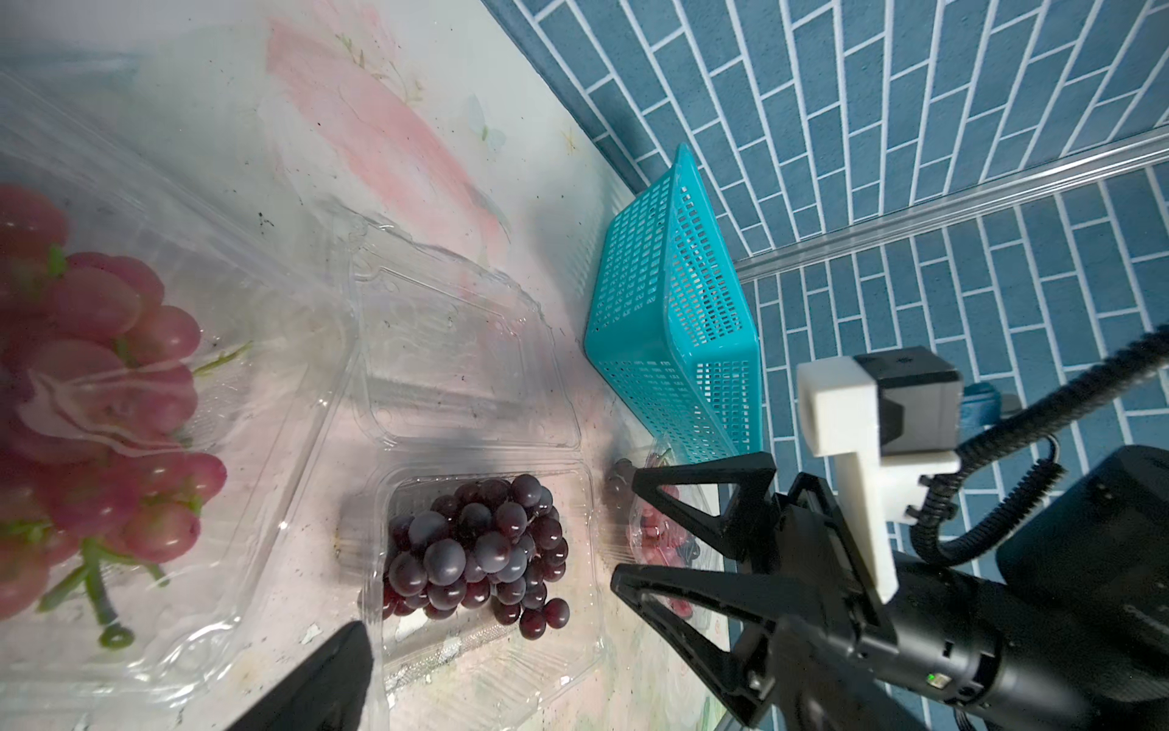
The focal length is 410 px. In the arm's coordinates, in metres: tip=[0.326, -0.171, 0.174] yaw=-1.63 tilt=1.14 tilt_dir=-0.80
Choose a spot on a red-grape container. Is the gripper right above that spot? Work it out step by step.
Red-grape container: at (136, 633)
Spot straight below the gripper: (273, 567)
Gap right in the picture ≈ -0.040 m
Gap up in the picture ≈ -0.016 m
Picture right, in the arm's axes = (cos(yaw), sin(yaw)) = (cos(-1.63), sin(-1.63)) = (-0.059, -0.998)
Picture up, in the arm's axes = (-sin(yaw), cos(yaw)) = (0.998, -0.059)
Move = gap right * picture right + gap up * picture up = -0.040 * (-0.059, -0.998) + (-0.016) * (0.998, -0.059) = (-0.014, 0.041) m
New position = tip + move = (0.326, -0.171) + (-0.014, 0.041) = (0.312, -0.130) m
Length of the move = sqrt((-0.014)^2 + 0.041^2) = 0.043 m
Lined up (within 0.02 m)? 0.043 >= 0.02, so no
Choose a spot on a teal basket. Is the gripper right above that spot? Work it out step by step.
Teal basket: at (671, 343)
Spot straight below the gripper: (273, 567)
Gap right in the picture ≈ 0.217 m
Gap up in the picture ≈ 0.143 m
Picture right, in the arm's axes = (cos(yaw), sin(yaw)) = (cos(-1.63), sin(-1.63)) = (-0.059, -0.998)
Picture up, in the arm's axes = (-sin(yaw), cos(yaw)) = (0.998, -0.059)
Move = gap right * picture right + gap up * picture up = 0.217 * (-0.059, -0.998) + 0.143 * (0.998, -0.059) = (0.130, -0.225) m
New position = tip + move = (0.326, -0.171) + (0.130, -0.225) = (0.456, -0.396) m
Length of the move = sqrt(0.130^2 + (-0.225)^2) = 0.260 m
Lined up (within 0.02 m)? 0.260 >= 0.02, so no
